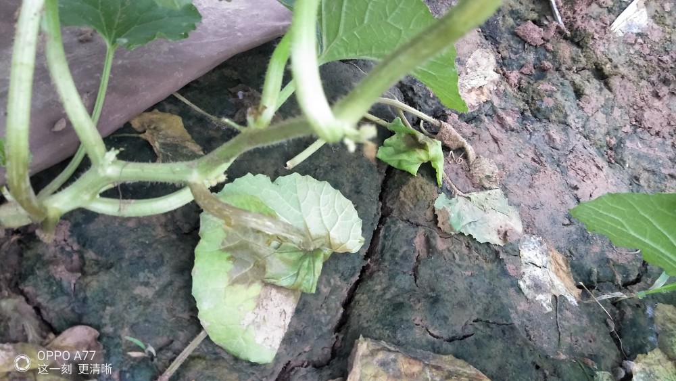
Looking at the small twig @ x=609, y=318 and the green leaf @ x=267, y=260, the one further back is the small twig.
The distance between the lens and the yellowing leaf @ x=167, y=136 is 12.5 inches.
